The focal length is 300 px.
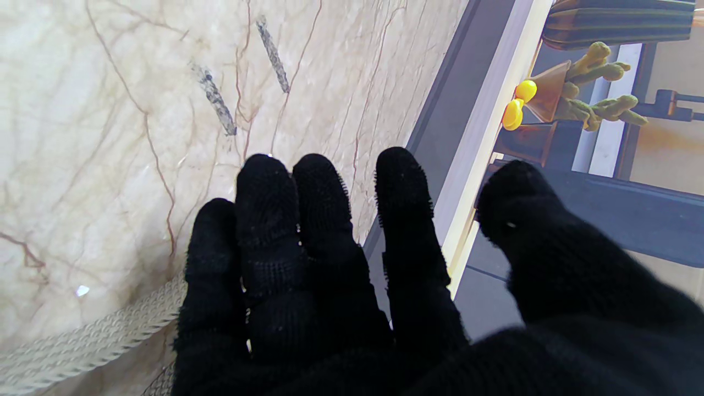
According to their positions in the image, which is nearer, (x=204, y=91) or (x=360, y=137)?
(x=204, y=91)

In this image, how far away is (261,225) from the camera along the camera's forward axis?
0.09 m

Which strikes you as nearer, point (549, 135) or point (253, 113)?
point (253, 113)

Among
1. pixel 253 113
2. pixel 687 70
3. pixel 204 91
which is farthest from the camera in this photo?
pixel 687 70

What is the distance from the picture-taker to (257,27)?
0.601ft

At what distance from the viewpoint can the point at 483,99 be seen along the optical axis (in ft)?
1.62

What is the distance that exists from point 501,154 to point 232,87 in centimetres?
39.4

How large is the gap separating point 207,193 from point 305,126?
102mm

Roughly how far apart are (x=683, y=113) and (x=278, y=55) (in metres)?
0.50

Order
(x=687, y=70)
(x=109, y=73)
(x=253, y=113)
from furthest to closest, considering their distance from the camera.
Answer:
(x=687, y=70) > (x=253, y=113) > (x=109, y=73)

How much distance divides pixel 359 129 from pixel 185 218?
0.22 m

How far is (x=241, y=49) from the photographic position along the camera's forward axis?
7.00 inches

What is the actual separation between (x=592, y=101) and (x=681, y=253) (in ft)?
0.73

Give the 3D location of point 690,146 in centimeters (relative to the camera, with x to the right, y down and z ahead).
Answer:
(41.2, -6.3, 35.7)

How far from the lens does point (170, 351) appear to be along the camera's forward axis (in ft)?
0.65

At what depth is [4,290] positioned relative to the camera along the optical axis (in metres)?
0.12

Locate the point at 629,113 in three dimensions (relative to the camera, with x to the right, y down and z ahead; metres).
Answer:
(0.372, -0.114, 0.397)

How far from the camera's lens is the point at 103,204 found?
13.8 cm

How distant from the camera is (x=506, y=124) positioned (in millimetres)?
457

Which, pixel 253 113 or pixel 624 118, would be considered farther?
pixel 624 118

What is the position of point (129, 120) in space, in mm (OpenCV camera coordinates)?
(-102, -36, 137)

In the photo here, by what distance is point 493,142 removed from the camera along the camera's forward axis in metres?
0.46

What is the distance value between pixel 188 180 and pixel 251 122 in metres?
0.06
